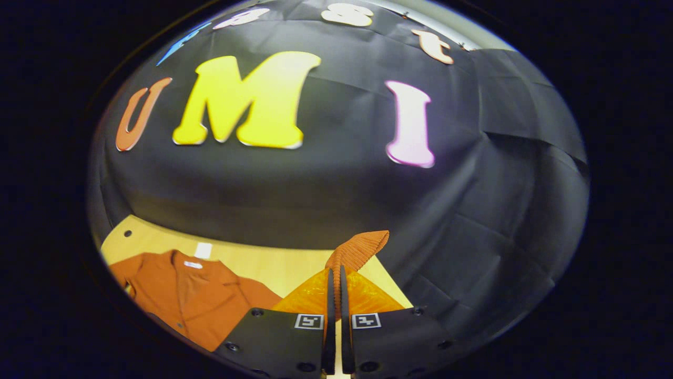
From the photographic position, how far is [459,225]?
0.57 meters

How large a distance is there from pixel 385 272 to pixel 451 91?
0.79m

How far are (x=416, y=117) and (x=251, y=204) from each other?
541 millimetres

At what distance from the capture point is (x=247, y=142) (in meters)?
0.33

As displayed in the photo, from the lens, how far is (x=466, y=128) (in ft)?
1.52

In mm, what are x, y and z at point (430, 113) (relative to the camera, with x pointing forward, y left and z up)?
(419, -301, 294)

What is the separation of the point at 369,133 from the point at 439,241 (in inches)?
24.55

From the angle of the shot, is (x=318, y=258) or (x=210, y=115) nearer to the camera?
(x=210, y=115)

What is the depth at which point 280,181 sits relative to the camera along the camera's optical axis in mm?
385

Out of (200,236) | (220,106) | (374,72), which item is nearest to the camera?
(220,106)

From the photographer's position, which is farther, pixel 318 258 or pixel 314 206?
pixel 318 258

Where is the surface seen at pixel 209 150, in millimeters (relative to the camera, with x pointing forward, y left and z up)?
(308, 311, 120)

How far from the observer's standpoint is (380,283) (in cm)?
41.2

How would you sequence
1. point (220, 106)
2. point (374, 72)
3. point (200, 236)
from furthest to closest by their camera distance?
1. point (200, 236)
2. point (374, 72)
3. point (220, 106)

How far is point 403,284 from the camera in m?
0.73

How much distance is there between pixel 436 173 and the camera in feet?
1.64

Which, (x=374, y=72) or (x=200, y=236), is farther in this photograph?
(x=200, y=236)

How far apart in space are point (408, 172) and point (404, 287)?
28.37 inches

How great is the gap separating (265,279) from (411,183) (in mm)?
528

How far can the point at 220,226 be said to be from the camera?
40.8cm

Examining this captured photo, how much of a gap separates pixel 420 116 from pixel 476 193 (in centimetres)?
43.3

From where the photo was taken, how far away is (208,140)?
0.985 feet

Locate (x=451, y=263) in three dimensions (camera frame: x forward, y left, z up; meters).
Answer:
(0.560, -0.511, -0.349)
